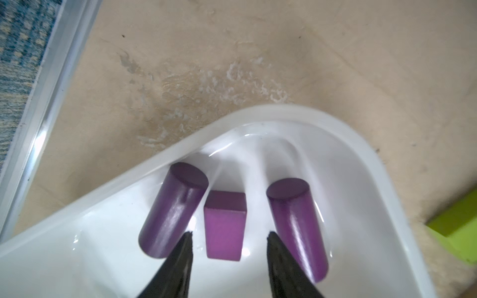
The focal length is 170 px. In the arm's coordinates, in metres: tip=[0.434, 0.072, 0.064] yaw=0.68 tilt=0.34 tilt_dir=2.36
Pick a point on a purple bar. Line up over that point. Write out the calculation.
Purple bar: pixel (224, 226)
Where the gripper would land: (232, 219)
Offset right in the image ≈ -0.006 m
Offset up in the image ≈ -0.007 m
Image right, in the arm's axes = (cos(yaw), sin(yaw)) = (cos(0.68), sin(0.68)) = (0.778, 0.629)
Image up, in the arm's axes = (-sin(yaw), cos(yaw)) = (-0.629, 0.778)
Move = offset right * image right + offset up * image up = -0.006 * (0.778, 0.629) + (-0.007) * (-0.629, 0.778) = (0.000, -0.009) m
New position = tip + move = (0.434, 0.072) + (0.000, -0.009) = (0.434, 0.063) m
Length of the move = sqrt(0.000^2 + (-0.009)^2) = 0.009 m
Already lined up (within 0.02 m)? 0.009 < 0.02, so yes
